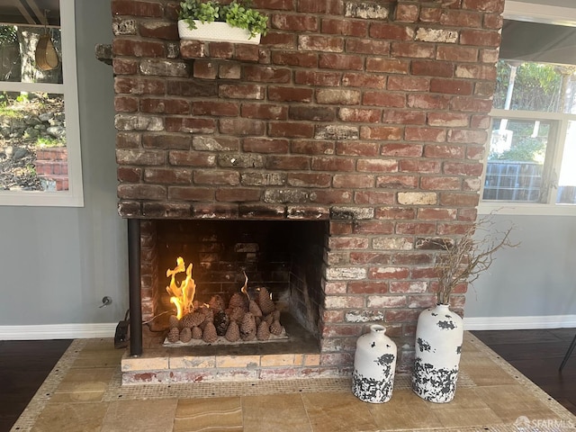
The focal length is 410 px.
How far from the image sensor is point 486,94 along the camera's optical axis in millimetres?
1979

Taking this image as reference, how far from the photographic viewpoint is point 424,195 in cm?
203

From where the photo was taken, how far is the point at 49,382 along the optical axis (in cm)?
202

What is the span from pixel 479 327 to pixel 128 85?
2.70 m

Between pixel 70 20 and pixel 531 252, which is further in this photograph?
pixel 531 252

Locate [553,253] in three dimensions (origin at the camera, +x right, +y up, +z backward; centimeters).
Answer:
(188, -27, -290)

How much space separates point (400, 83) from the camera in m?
1.91

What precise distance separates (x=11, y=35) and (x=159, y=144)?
1.38 m

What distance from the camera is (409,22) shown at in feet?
6.12

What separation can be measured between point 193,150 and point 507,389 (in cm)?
198

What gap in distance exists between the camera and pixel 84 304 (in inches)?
99.7

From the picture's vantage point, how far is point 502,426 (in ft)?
5.98

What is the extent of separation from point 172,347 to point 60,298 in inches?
36.2

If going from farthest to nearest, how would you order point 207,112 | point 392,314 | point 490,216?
point 490,216 > point 392,314 > point 207,112

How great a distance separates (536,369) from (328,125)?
189 centimetres

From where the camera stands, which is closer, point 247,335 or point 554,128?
point 247,335

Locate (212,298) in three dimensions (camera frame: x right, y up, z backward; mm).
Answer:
(-472, -517, -2566)

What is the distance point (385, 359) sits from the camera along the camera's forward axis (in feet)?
6.23

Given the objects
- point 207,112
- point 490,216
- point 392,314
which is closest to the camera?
point 207,112

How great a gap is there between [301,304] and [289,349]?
39cm

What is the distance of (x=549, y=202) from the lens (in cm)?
289

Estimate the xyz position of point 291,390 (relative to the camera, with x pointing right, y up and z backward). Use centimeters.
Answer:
(2, -86, -201)
